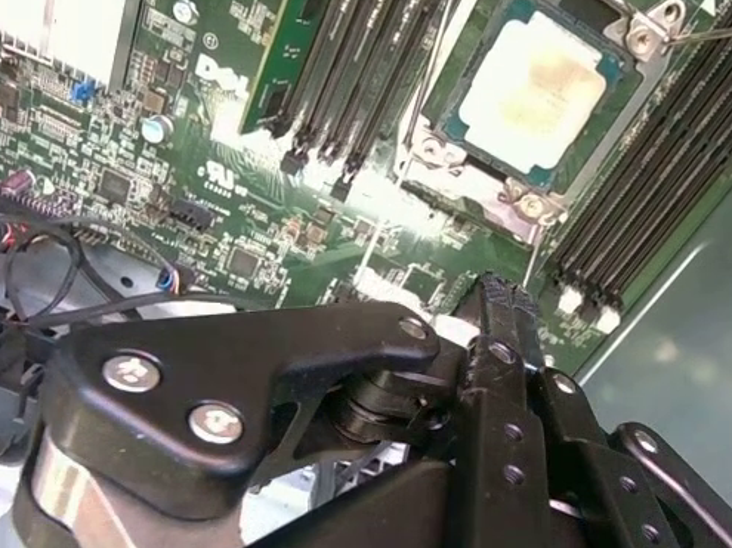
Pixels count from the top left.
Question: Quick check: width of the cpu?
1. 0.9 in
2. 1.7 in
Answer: 2. 1.7 in

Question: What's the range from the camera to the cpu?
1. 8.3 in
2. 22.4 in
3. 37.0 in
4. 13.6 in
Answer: 1. 8.3 in

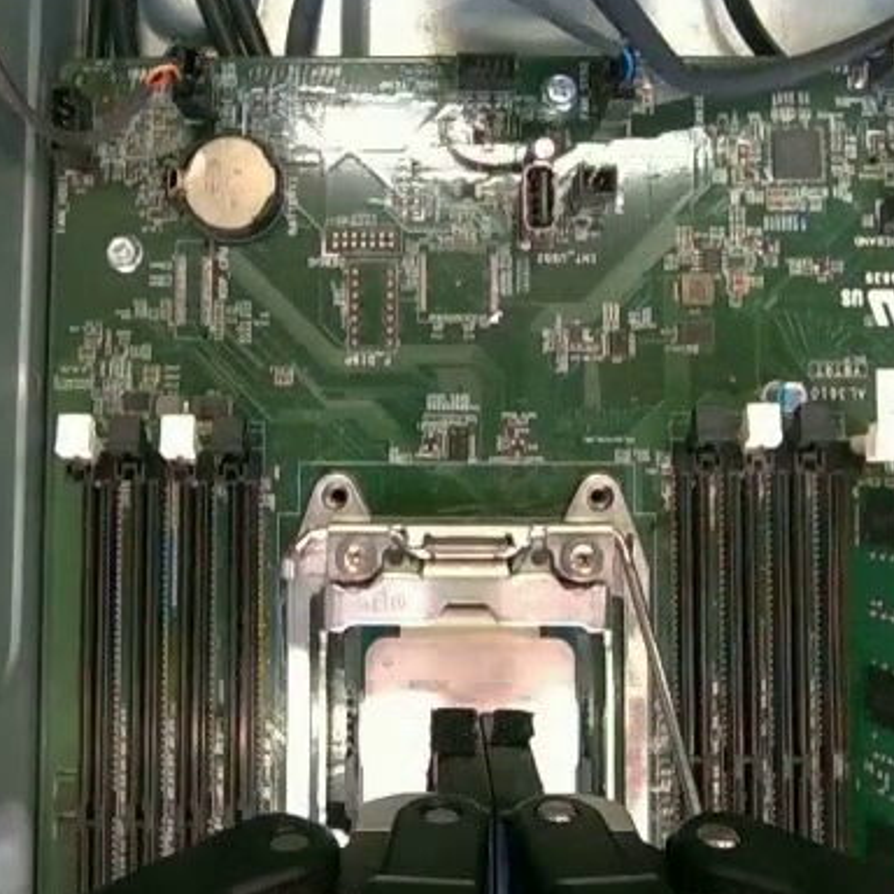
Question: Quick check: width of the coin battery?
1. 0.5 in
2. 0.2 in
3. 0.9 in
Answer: 3. 0.9 in

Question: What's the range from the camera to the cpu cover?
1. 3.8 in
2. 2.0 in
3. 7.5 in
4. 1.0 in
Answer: 3. 7.5 in

